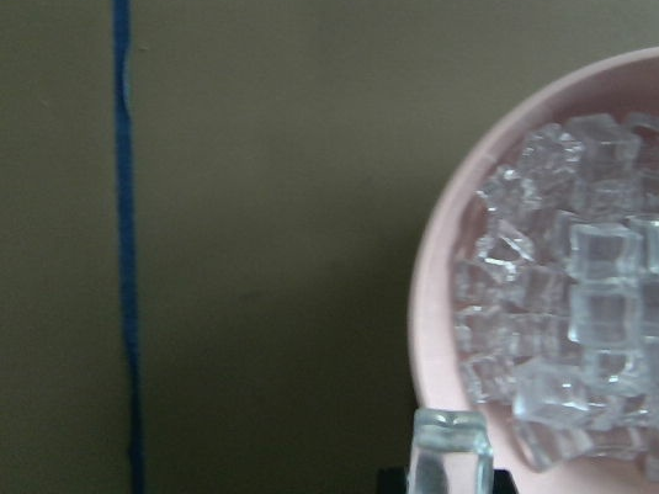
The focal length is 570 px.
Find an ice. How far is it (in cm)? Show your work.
Location: (450, 447)
Edges: (412, 451), (492, 451)
Size in pixels = 492 - 412 = 80 px
True size ~ 2.0 cm
Depth = focal length * true size / size in pixels = 570 * 2.0 / 80 = 14.2 cm
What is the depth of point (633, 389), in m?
0.24
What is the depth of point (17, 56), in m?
0.32
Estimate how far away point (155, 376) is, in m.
0.32
